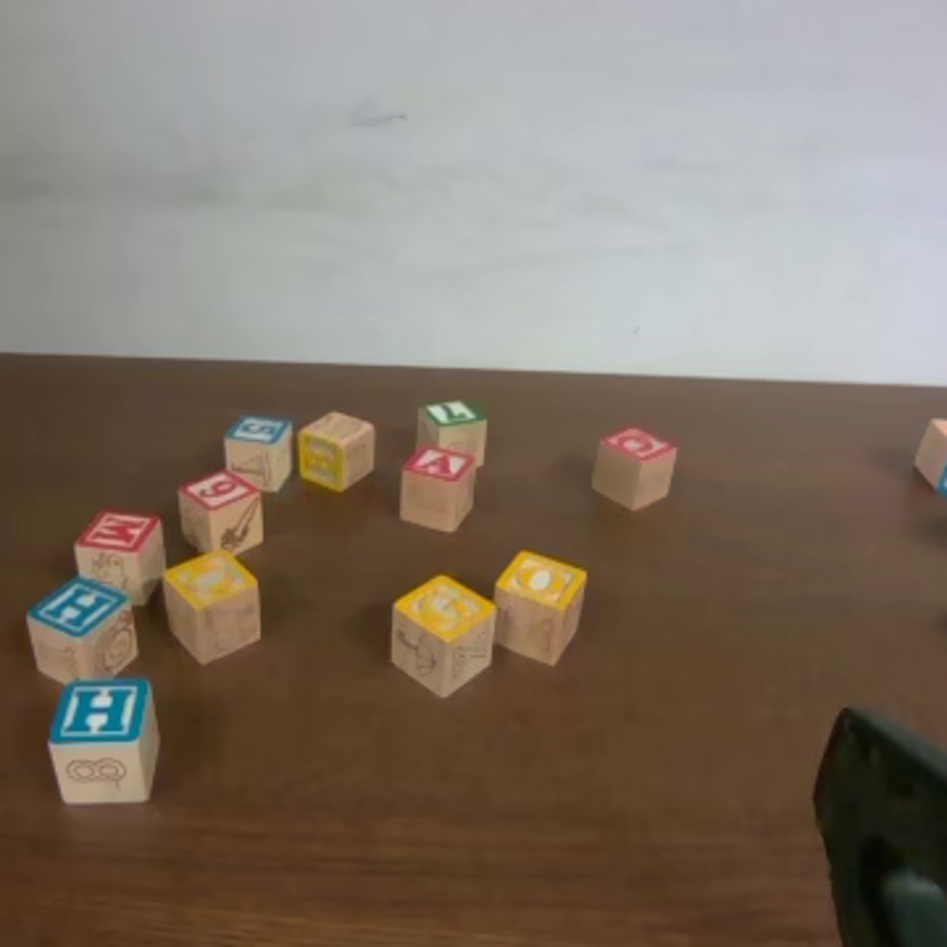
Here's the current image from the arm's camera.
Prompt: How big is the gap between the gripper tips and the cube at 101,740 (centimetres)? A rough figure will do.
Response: 21

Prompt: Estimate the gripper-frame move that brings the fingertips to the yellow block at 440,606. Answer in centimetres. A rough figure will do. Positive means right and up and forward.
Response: 4, -13, 21

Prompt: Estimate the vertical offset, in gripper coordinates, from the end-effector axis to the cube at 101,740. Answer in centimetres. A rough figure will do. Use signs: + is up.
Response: -13

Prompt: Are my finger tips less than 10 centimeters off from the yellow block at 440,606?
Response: No

